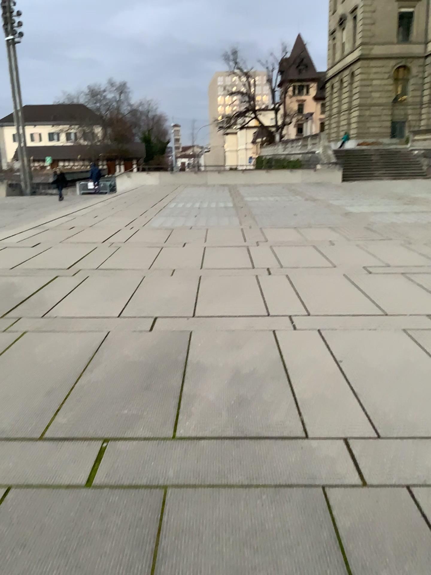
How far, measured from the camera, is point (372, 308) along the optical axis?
480 cm

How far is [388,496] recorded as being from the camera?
7.15 feet

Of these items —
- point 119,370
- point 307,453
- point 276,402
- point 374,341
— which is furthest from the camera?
point 374,341

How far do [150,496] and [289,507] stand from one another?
633 mm

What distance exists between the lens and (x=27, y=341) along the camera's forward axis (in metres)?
4.04

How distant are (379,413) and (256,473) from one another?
0.97m

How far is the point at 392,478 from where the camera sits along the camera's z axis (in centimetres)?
230

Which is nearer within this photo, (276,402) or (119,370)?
(276,402)

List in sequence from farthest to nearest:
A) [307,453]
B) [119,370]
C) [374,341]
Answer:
[374,341], [119,370], [307,453]

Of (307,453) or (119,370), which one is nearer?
(307,453)

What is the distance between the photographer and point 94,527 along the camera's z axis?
78.9 inches

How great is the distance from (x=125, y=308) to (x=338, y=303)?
221 cm

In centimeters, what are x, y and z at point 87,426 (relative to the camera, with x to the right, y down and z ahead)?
(-74, 84, 276)

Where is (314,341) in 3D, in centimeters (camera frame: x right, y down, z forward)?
(85, 51, 404)

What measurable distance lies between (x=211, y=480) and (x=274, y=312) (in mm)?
2630

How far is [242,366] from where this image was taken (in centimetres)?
356

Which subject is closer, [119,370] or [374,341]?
[119,370]

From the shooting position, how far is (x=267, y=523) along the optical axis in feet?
6.64

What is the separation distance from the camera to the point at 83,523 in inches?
79.8

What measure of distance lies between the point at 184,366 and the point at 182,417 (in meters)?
0.73

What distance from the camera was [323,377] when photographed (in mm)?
3359

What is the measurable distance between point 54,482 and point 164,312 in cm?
257

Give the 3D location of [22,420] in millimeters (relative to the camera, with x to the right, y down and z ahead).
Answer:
(-1144, 826, 2836)
